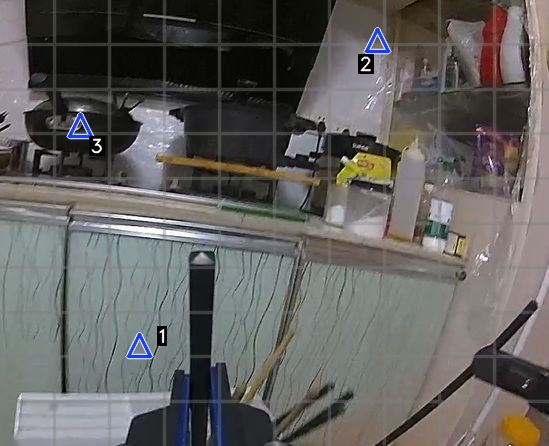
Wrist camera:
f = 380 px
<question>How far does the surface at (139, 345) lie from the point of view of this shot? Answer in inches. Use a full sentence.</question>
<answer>From the lens, the surface at (139, 345) is about 27.8 inches away.</answer>
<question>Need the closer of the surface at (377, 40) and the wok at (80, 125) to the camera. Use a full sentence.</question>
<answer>Between the wok at (80, 125) and the surface at (377, 40), the nearer to the camera turns out to be the wok at (80, 125).</answer>
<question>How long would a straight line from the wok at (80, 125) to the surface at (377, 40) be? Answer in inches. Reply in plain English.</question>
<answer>Straight-line distance, the wok at (80, 125) to the surface at (377, 40): 44.4 inches.</answer>
